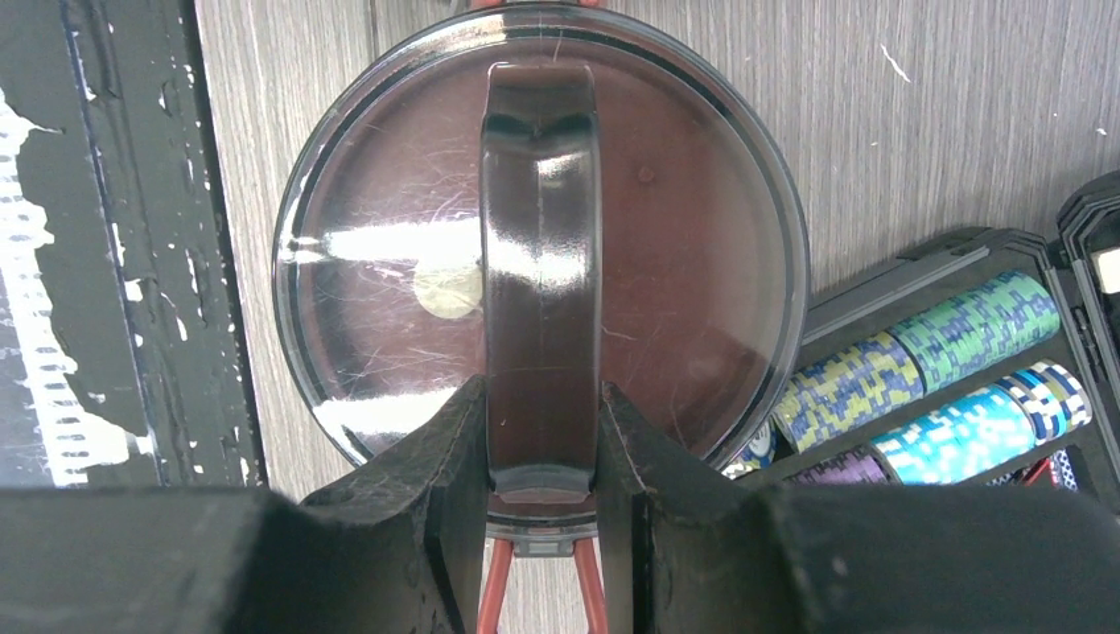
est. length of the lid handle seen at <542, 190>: 0.101 metres
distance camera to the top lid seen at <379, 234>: 0.150 metres
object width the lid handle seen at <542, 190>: 0.023 metres
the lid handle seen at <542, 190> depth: 0.111 metres
